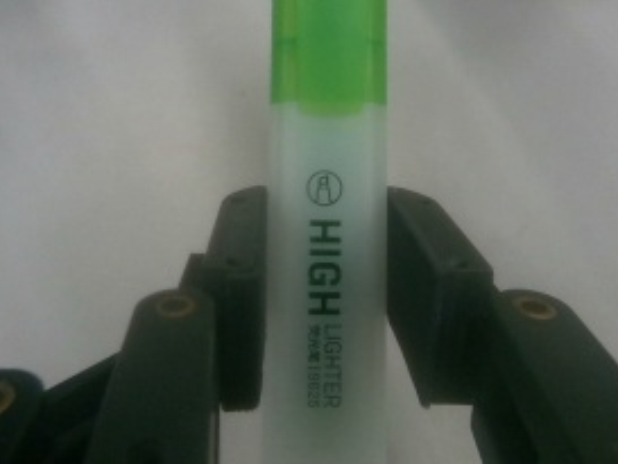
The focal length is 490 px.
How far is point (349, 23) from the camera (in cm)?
8.2
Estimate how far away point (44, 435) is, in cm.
5.8
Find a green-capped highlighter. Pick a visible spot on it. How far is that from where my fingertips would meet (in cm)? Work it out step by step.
Where the fingertips would meet: pixel (318, 220), depth ≈ 11.2 cm
Green-capped highlighter: pixel (322, 406), depth ≈ 8.0 cm
Forward = object depth − fingertip depth = 8.0 − 11.2 = -3.2 cm
Right of the fingertips ≈ -0.2 cm
Down from the fingertips ≈ 2.8 cm
Straight-line distance = √(forward² + right² + down²) = √((-3.2)² + (-0.2)² + 2.8²) = 4.3 cm
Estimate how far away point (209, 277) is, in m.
0.070
